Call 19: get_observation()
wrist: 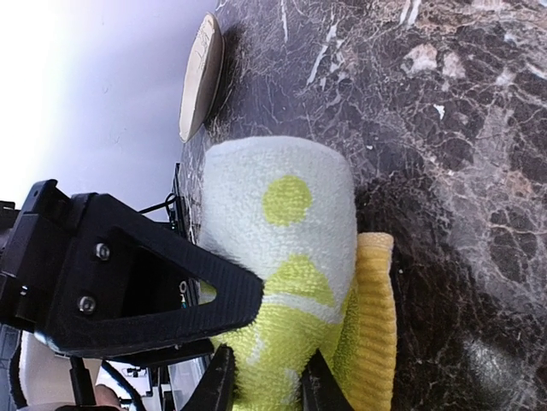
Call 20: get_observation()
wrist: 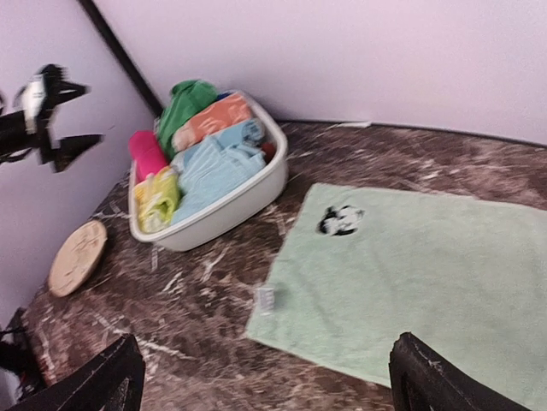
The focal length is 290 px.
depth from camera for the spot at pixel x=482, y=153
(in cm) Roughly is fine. 35 cm
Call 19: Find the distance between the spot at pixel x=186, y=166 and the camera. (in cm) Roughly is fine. 51 cm
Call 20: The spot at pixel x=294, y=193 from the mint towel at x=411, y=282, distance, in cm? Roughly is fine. 23 cm
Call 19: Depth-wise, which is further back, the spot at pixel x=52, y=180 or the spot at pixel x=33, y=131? the spot at pixel x=33, y=131
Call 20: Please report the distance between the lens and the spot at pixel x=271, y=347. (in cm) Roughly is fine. 31 cm
